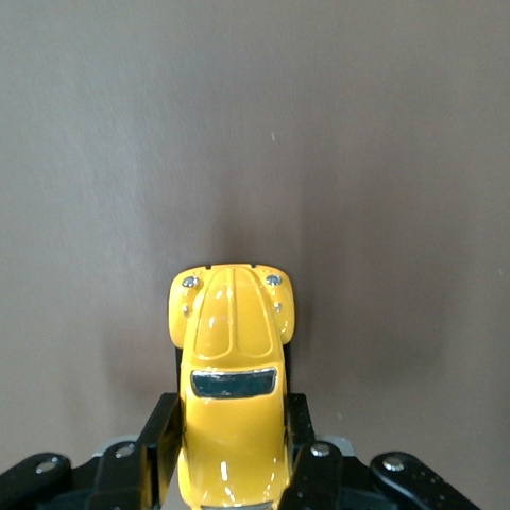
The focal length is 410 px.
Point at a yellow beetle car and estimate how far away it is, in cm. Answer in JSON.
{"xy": [230, 310], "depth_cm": 14.5}
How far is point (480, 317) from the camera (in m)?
0.179
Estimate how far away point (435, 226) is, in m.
0.173
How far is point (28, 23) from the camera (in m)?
0.151
